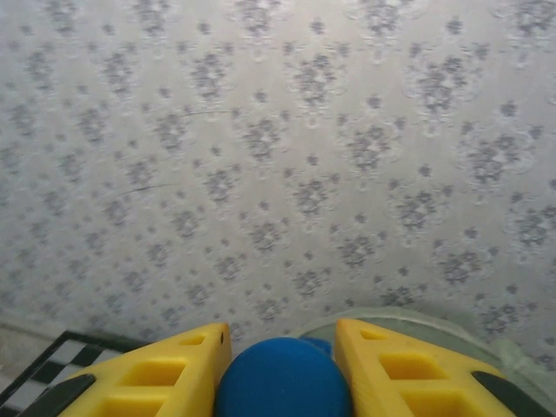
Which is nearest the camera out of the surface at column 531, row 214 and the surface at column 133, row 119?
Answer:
the surface at column 531, row 214
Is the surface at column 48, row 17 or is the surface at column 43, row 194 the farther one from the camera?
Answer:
the surface at column 43, row 194
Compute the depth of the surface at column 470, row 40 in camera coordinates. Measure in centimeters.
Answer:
approx. 28.2 centimetres
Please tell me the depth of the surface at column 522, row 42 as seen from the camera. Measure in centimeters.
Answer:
approx. 27.3 centimetres
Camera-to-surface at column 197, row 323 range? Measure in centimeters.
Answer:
approx. 56.4 centimetres
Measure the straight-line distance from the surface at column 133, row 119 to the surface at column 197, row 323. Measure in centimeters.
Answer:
approx. 33.9 centimetres
